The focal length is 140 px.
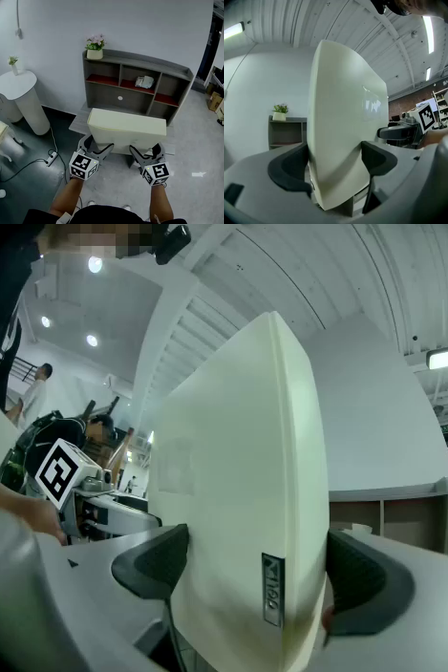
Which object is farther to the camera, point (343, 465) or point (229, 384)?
point (343, 465)

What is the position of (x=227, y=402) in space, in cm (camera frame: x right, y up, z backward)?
(0.2, 2.5, -7.7)

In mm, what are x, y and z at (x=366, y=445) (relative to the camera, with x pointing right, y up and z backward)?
(721, 19, -520)

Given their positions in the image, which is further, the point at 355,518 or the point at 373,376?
the point at 373,376

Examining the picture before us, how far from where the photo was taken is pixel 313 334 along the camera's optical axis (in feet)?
3.664

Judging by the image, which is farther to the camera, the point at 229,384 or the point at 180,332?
the point at 180,332

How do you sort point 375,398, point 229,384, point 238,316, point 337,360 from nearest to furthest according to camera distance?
point 229,384 < point 375,398 < point 337,360 < point 238,316

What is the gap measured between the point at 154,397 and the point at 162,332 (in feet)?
5.594

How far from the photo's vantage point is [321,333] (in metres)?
1.025

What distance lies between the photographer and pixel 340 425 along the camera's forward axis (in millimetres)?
657

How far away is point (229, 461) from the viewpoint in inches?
2.72

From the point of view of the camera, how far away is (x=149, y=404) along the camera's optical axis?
317.1 centimetres

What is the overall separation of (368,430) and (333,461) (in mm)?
256

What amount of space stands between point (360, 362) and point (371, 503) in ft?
3.050

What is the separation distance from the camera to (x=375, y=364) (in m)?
0.522

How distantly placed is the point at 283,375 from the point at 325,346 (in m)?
1.500

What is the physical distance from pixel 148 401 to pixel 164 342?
1.794 m

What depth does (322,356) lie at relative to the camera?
0.923 metres

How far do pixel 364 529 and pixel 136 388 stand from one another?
130.94 inches

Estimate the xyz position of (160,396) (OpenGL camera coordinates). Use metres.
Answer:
(-1.313, 1.027, -2.823)

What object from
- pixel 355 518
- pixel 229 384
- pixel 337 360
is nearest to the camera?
pixel 229 384

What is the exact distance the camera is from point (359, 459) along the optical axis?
0.536m

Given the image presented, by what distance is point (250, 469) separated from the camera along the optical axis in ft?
0.195
